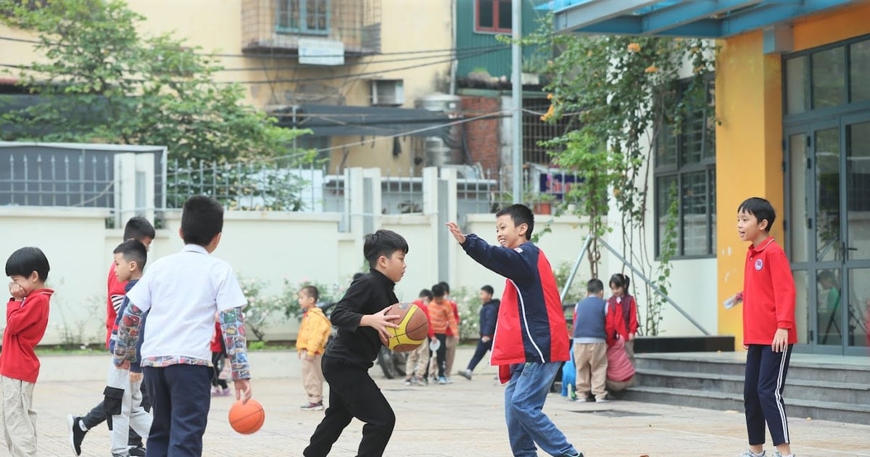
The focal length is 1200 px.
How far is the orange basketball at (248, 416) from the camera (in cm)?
623.4
